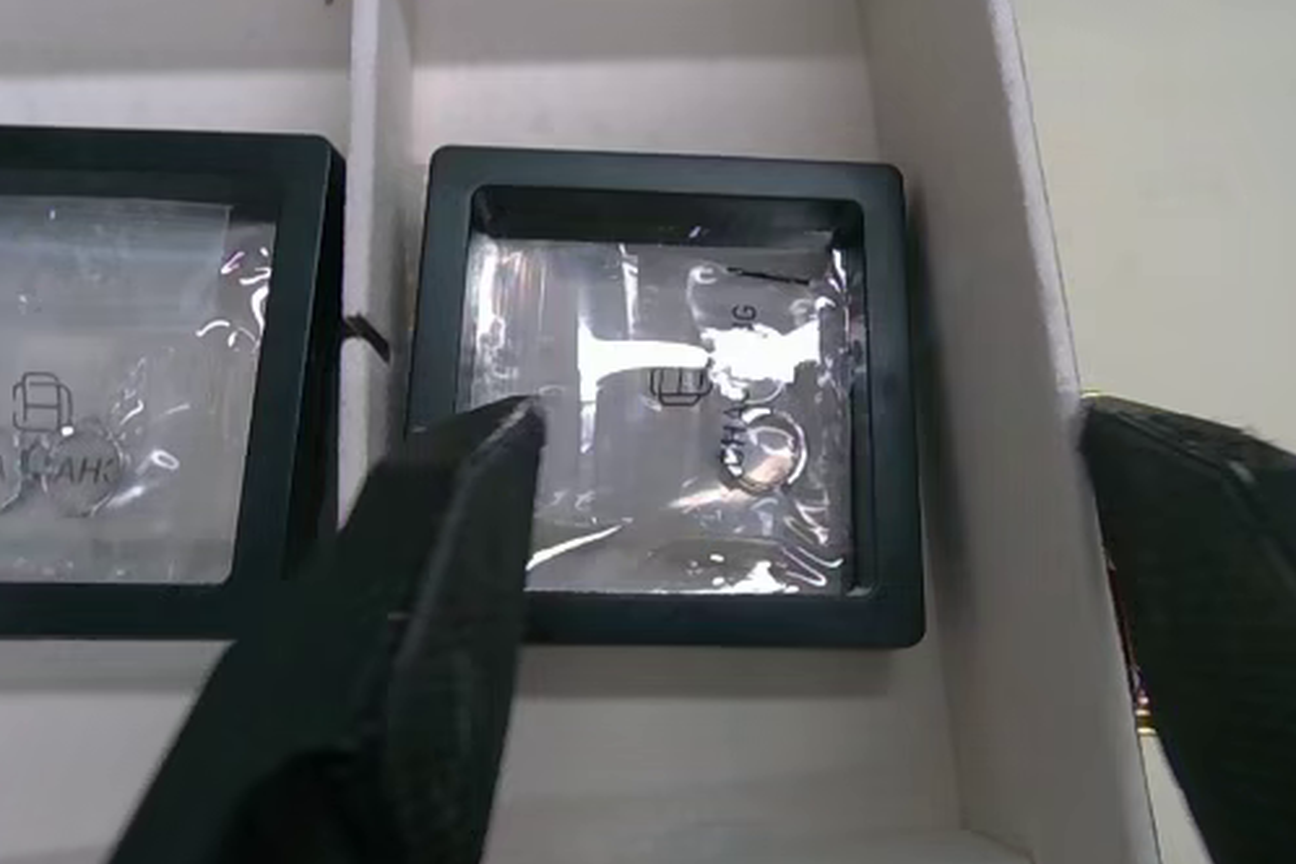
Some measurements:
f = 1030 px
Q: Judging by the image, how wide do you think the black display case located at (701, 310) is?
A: 6.4 cm
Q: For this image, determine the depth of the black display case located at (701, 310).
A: 14.1 cm
